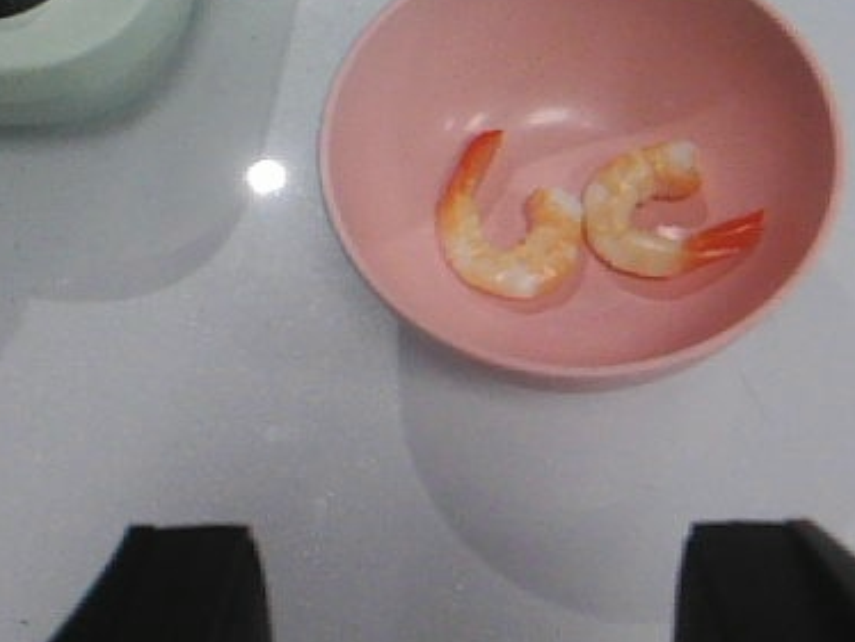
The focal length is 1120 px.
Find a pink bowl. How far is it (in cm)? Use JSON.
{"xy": [586, 46], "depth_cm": 34.1}
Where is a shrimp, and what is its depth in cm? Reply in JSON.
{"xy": [531, 268], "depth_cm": 33.0}
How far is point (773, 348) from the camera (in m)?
0.331
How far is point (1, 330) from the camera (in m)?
0.341
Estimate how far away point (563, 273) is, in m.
0.329
